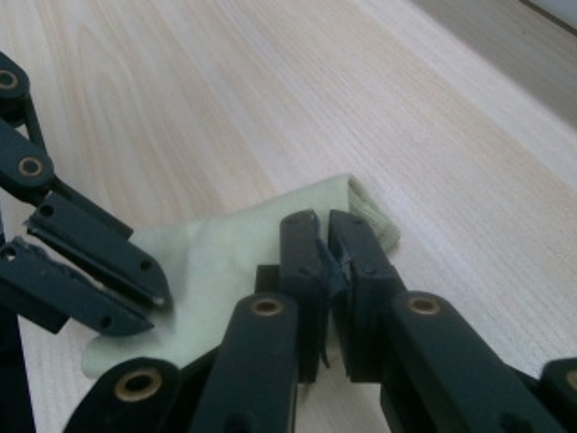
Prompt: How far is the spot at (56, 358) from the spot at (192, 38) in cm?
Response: 15.9

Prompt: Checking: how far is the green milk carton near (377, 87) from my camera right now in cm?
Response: Not visible.

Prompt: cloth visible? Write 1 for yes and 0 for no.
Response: 1

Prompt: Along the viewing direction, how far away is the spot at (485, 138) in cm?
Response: 14.2

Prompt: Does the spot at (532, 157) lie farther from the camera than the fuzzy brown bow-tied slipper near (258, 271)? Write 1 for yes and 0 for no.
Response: Not in this picture.

